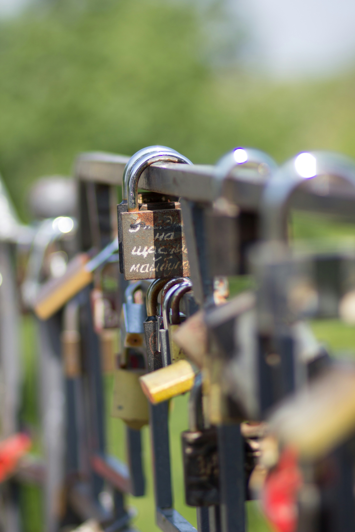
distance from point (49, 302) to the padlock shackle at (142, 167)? 0.281 m
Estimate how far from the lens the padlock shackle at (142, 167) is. 0.558 m
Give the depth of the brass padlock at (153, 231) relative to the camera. 0.555 m
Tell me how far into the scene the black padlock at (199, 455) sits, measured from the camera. 0.503 m
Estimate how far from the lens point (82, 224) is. 0.830 m
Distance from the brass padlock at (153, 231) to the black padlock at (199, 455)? 0.134 m
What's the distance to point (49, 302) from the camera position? 0.810 m
